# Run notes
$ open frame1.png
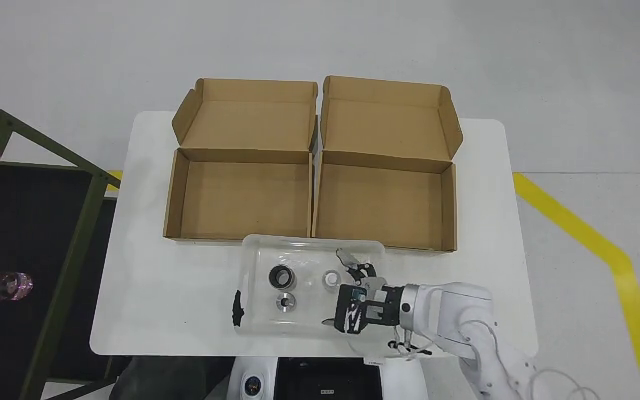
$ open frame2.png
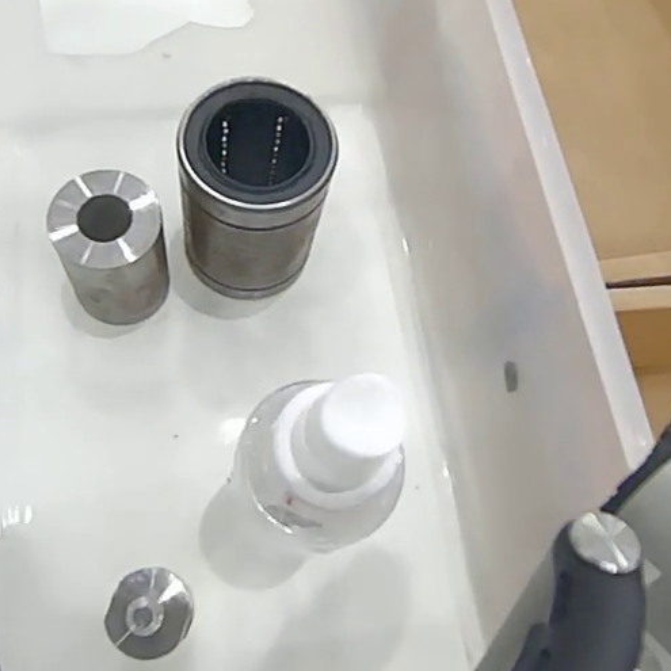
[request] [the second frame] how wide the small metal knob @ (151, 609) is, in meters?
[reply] 0.024
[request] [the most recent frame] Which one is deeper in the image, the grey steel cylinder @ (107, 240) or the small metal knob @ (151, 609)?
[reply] grey steel cylinder
